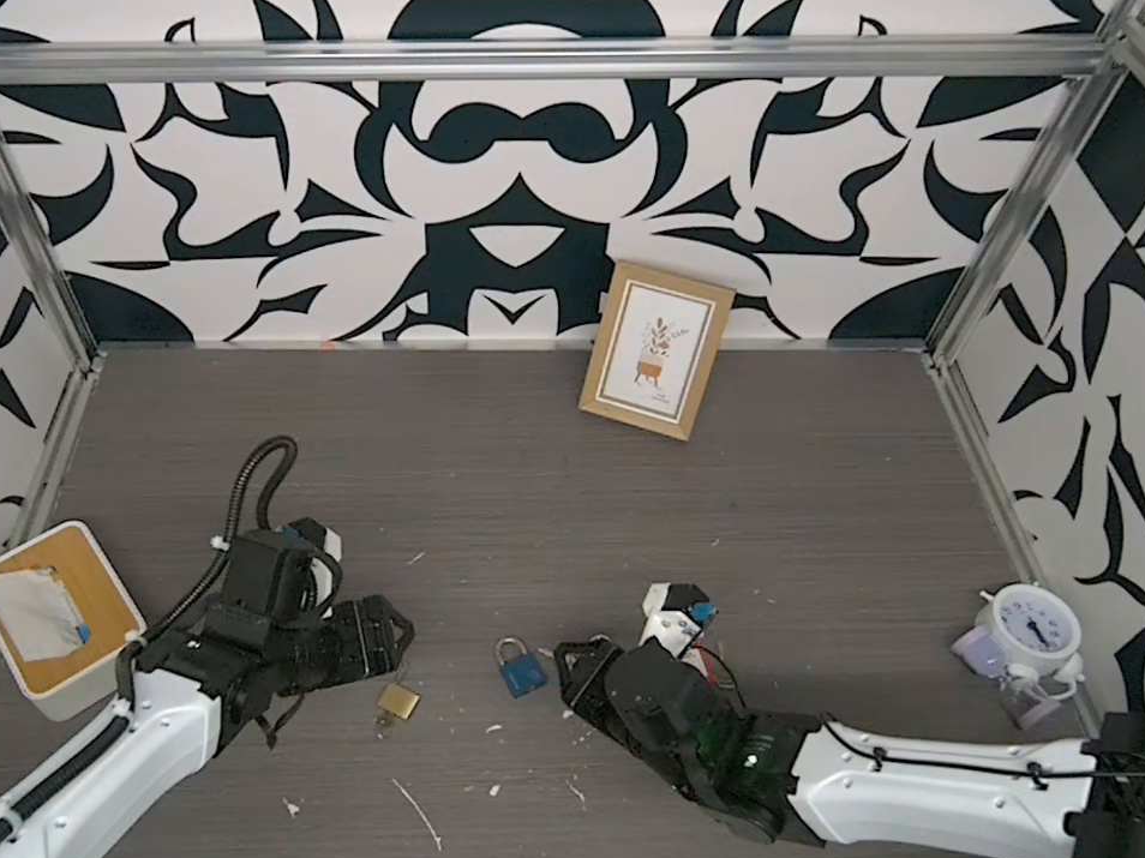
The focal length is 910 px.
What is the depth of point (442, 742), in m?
0.899
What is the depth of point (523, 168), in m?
1.079
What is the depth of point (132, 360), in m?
1.244
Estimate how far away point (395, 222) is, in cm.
115.2
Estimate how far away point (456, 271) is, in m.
1.175
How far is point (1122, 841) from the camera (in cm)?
43.8
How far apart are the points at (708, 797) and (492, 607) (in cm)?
38.1
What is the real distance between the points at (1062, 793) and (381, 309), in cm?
94.9
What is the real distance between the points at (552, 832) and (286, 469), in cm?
42.3
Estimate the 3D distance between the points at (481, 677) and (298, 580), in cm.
30.8
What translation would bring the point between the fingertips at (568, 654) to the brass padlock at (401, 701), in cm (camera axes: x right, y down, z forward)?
-16.3, 6.1, 6.0
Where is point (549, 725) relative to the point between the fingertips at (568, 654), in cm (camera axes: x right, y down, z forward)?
-1.4, 8.1, 4.6
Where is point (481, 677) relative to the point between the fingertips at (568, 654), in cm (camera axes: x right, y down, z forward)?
-8.1, 4.0, 7.1
